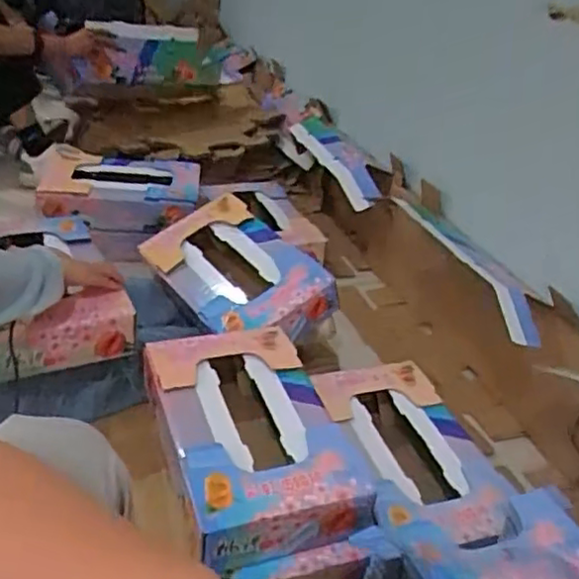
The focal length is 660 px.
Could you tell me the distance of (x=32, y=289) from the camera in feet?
3.428

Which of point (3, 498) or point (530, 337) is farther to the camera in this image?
point (530, 337)

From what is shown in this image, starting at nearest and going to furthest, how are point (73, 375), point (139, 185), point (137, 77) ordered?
point (73, 375), point (139, 185), point (137, 77)

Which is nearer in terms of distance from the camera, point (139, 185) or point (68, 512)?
point (68, 512)

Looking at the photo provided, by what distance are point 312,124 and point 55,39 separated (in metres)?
1.064

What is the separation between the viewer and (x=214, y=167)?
2.506m

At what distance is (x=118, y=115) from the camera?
2480 mm

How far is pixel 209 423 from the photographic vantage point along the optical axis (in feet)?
3.433

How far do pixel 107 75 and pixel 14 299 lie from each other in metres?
1.653

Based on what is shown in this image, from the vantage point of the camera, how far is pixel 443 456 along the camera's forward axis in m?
1.176

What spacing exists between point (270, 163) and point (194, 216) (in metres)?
0.945

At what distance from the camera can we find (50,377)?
122.9 centimetres

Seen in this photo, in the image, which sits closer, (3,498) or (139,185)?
(3,498)

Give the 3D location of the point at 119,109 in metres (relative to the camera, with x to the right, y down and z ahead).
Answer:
(-0.645, -0.683, 2.464)

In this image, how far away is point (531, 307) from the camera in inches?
52.64

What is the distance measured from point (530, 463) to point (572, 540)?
0.405 metres

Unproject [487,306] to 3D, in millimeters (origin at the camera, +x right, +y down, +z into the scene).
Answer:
(406, 34, 1367)

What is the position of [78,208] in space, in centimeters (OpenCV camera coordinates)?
(-57.7, -22.2, 177.9)

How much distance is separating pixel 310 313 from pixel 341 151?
2.638 ft

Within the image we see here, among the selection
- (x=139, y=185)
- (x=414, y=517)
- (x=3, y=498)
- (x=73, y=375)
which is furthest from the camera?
(x=139, y=185)

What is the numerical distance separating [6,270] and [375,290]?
107.7 centimetres

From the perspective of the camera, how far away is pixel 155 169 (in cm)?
188.8

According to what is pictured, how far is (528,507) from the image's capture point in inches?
37.37
